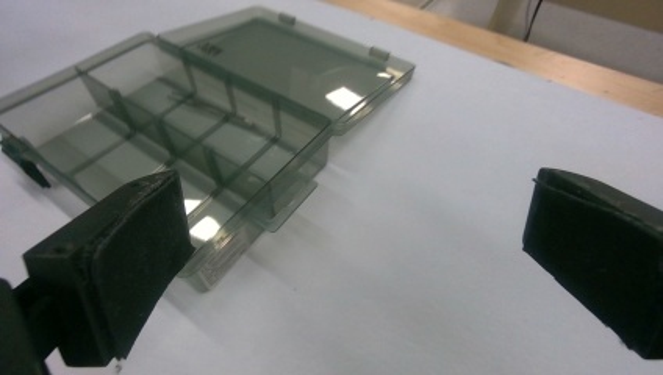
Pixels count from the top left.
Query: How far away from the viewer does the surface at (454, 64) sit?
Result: 13.4 inches
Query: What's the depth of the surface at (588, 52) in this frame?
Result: 49.2 inches
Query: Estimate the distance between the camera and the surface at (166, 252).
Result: 2.9 inches
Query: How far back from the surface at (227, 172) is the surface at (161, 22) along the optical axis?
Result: 6.7 inches
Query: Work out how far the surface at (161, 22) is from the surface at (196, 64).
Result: 6.4 inches
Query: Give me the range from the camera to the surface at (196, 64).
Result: 10.9 inches
